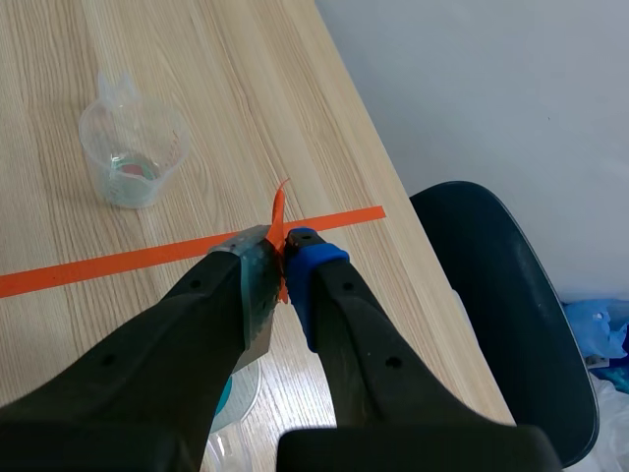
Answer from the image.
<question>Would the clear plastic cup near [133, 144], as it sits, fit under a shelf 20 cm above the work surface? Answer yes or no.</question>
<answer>Yes</answer>
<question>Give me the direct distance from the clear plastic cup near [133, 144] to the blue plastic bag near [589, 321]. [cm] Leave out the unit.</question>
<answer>176.4</answer>
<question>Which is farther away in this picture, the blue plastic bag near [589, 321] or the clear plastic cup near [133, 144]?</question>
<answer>blue plastic bag</answer>
